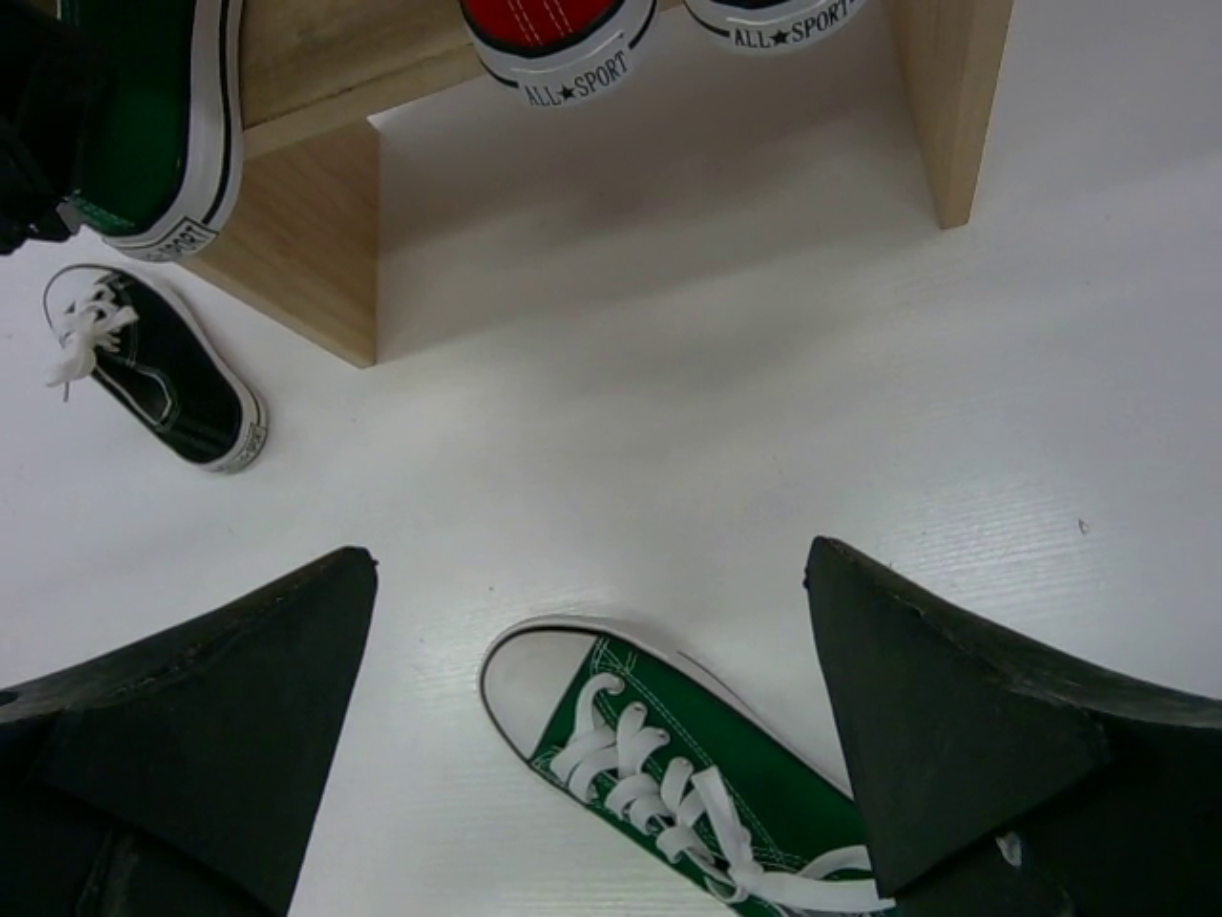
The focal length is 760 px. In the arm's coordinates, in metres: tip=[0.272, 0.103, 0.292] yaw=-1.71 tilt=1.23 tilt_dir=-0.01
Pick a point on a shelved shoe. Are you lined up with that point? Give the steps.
Shelved shoe: pixel (562, 52)
Where the gripper would land if lowered vertically: (785, 662)
Error right in the picture ≈ -0.018 m
Error up in the picture ≈ 0.161 m
Picture right, in the arm's axes = (cos(yaw), sin(yaw)) = (cos(-1.71), sin(-1.71)) = (-0.139, -0.990)
Picture up, in the arm's axes = (-sin(yaw), cos(yaw)) = (0.990, -0.139)
Move = error right × picture right + error up × picture up = -0.018 × (-0.139, -0.990) + 0.161 × (0.990, -0.139) = (0.162, -0.005) m
Goal = tip + move = (0.272, 0.103) + (0.162, -0.005) = (0.434, 0.098) m
Length of the move = √(0.162² + (-0.005)²) = 0.162 m
Lined up (within 0.02 m)? 0.162 ≥ 0.02, so no
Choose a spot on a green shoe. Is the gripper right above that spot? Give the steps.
Green shoe: pixel (163, 148)
Where the gripper would land if lowered vertically: (785, 662)
Error right in the picture ≈ -0.167 m
Error up in the picture ≈ 0.164 m
Picture right, in the arm's axes = (cos(yaw), sin(yaw)) = (cos(-1.71), sin(-1.71)) = (-0.139, -0.990)
Picture up, in the arm's axes = (-sin(yaw), cos(yaw)) = (0.990, -0.139)
Move = error right × picture right + error up × picture up = -0.167 × (-0.139, -0.990) + 0.164 × (0.990, -0.139) = (0.186, 0.143) m
Goal = tip + move = (0.272, 0.103) + (0.186, 0.143) = (0.458, 0.246) m
Length of the move = √(0.186² + 0.143²) = 0.235 m
Lined up (within 0.02 m)? 0.235 ≥ 0.02, so no
